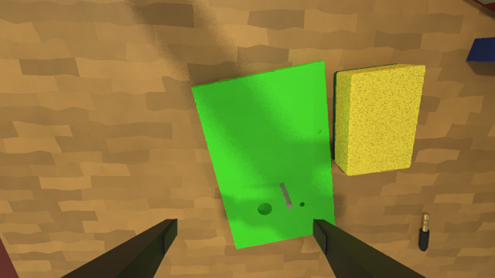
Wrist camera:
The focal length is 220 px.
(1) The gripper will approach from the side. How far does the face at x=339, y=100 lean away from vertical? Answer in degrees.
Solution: 0
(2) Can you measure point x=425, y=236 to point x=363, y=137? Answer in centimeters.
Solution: 21.2
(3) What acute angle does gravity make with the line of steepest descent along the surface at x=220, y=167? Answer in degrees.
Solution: 90
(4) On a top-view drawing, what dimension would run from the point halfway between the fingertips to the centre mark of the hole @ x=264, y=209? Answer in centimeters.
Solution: 7.2
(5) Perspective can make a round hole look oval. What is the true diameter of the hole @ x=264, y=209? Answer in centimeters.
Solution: 1.8
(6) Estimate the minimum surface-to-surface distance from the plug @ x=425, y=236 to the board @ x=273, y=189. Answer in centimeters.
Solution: 12.4
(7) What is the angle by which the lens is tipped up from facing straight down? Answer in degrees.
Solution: 21
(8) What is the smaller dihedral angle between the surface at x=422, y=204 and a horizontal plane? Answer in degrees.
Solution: 0
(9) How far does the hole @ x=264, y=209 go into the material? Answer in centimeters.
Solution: 0.8
